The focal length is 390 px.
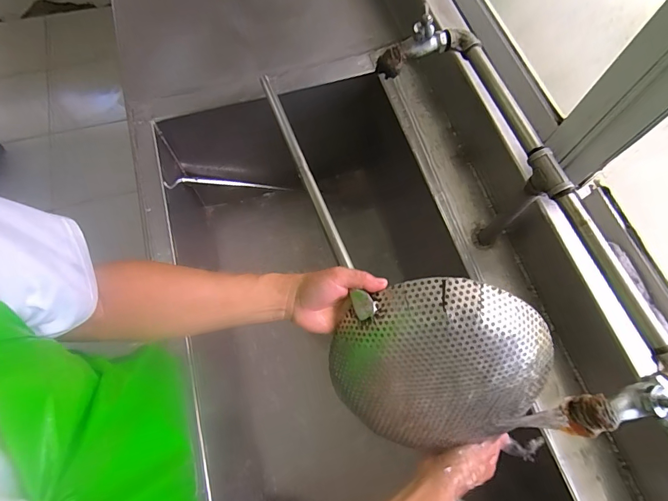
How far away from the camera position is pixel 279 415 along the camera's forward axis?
0.871m

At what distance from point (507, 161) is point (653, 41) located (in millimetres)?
236

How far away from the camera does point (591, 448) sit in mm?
536

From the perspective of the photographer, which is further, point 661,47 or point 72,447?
point 661,47

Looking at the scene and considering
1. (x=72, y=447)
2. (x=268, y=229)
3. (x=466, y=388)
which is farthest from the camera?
(x=268, y=229)

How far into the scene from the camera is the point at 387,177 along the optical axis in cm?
96.2

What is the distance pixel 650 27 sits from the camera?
0.471m

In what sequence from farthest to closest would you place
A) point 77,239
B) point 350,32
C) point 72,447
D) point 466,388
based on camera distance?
point 350,32 > point 466,388 > point 77,239 > point 72,447

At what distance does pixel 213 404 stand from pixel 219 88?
0.677 metres

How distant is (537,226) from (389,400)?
1.183 ft

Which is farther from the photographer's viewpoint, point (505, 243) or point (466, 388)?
point (505, 243)

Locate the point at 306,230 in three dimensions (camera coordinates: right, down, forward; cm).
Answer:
(-7.3, -5.4, 103.4)

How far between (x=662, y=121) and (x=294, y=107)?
1.966ft

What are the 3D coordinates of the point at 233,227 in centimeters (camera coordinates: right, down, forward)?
(-28.0, -6.3, 107.8)

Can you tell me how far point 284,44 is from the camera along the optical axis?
2.866 feet

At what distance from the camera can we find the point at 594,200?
62.5 centimetres

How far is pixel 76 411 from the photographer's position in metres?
0.267

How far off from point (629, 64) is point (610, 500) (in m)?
0.575

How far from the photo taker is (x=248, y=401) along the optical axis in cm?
88.2

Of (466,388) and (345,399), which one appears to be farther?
(345,399)

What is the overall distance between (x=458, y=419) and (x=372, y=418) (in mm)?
109

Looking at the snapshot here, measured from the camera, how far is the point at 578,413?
1.217 ft

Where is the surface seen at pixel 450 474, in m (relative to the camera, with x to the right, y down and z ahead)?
(0.146, 0.281, 0.488)
